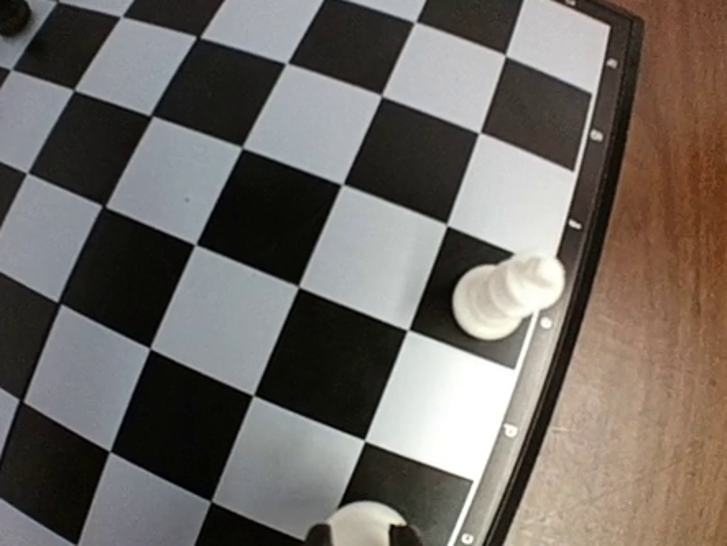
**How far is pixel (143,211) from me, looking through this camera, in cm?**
15.1

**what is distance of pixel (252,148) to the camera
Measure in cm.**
15.6

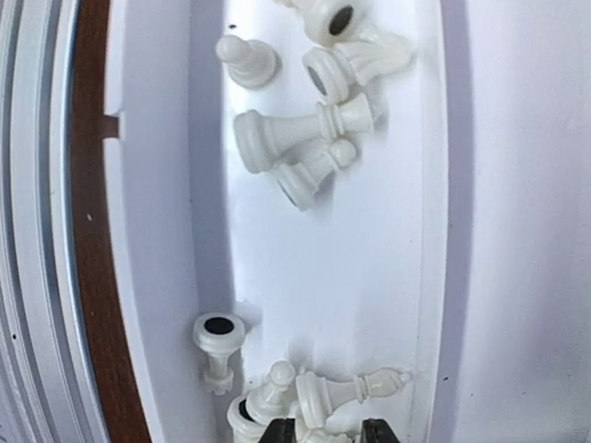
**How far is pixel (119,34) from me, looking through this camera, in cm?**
8.7

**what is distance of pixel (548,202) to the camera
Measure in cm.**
10.6

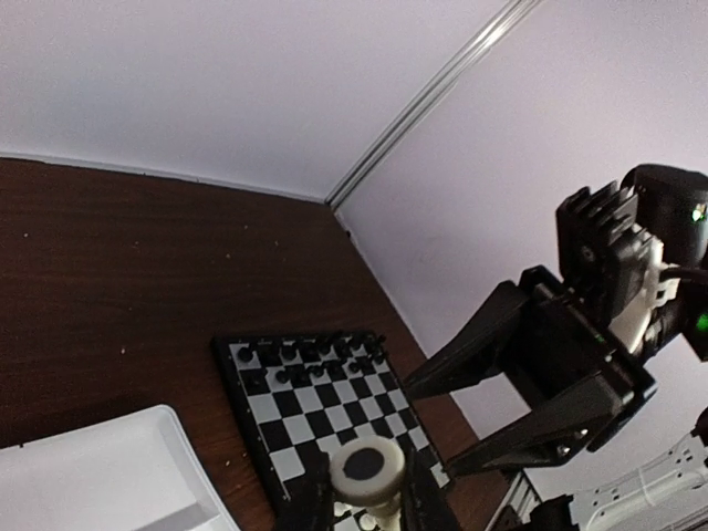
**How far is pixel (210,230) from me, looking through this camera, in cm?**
51.6

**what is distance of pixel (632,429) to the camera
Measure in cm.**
51.7

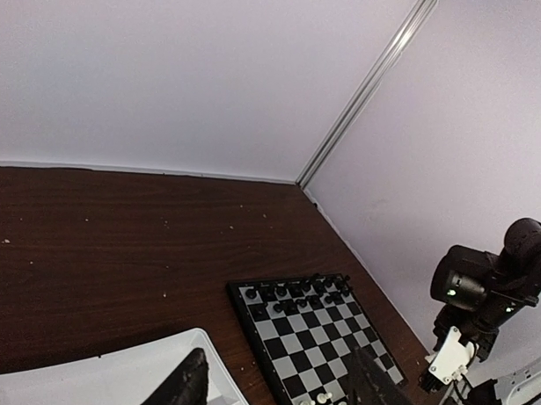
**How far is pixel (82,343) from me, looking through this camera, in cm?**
27.6

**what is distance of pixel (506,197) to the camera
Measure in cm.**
51.6

